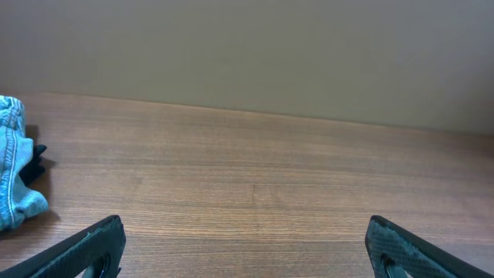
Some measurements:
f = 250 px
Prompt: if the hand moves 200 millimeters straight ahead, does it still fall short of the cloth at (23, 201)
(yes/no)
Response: No.

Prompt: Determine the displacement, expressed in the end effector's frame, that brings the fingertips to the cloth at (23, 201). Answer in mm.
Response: 228 millimeters left, 96 millimeters down, 127 millimeters forward.

